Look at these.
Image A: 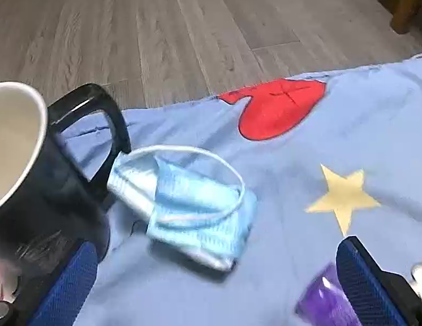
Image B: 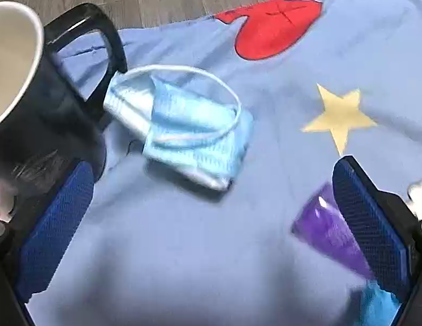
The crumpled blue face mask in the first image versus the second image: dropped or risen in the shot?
dropped

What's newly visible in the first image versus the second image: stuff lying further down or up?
up

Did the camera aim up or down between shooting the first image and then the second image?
down

